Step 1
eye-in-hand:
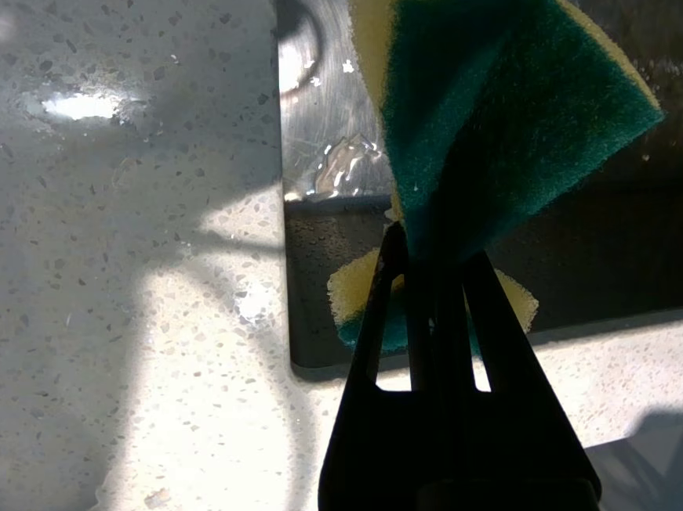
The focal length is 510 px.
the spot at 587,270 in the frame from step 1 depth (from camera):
358 millimeters
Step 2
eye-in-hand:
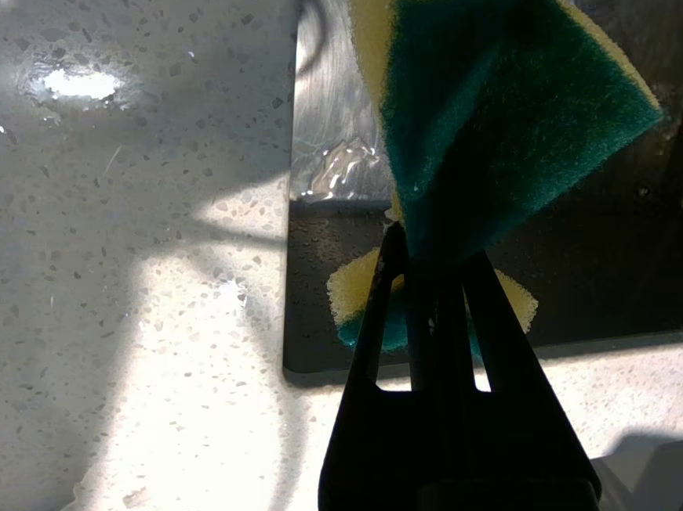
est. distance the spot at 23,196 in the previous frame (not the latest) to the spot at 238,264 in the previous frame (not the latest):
79 millimeters
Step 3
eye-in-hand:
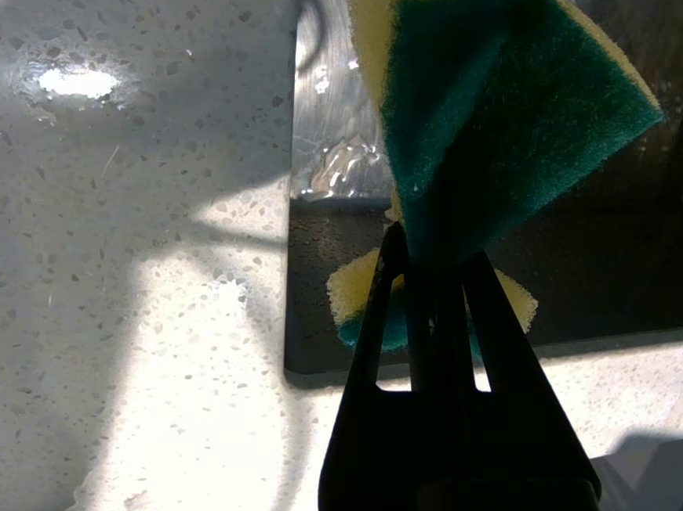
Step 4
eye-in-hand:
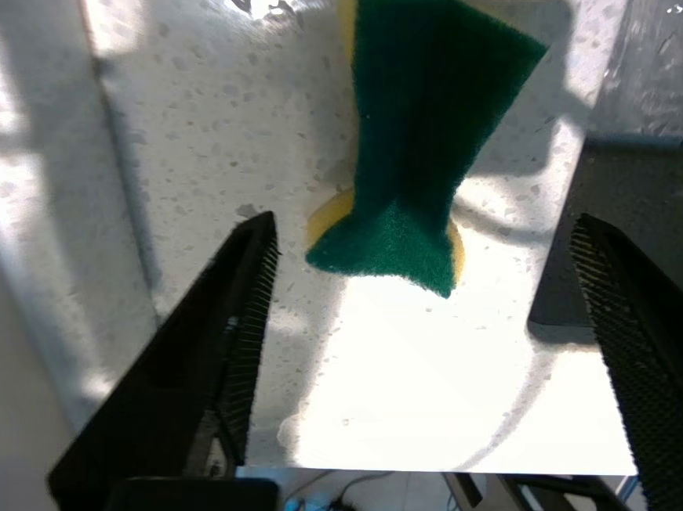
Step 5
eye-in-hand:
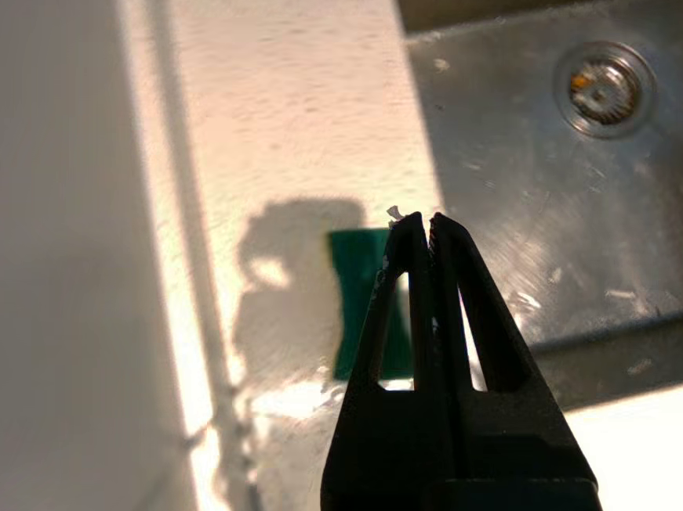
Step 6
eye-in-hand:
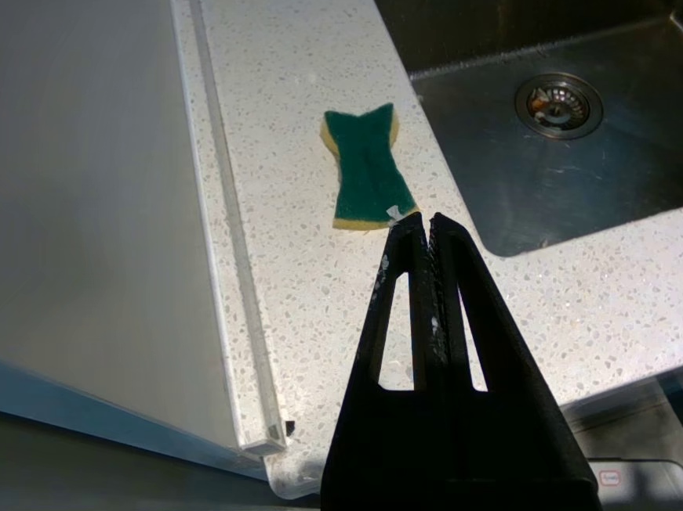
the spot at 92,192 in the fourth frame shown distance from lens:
160 millimeters
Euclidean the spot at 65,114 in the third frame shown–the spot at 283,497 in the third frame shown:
218 millimeters
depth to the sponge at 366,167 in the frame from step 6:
361 millimeters
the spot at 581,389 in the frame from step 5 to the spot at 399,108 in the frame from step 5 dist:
226 millimeters
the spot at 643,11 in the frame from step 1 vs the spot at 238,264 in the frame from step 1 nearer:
The spot at 238,264 in the frame from step 1
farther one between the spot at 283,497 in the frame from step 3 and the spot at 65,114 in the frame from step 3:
The spot at 283,497 in the frame from step 3
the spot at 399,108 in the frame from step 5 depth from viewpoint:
337 millimeters
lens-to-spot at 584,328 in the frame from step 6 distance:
297 millimeters
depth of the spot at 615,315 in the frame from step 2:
336 millimeters
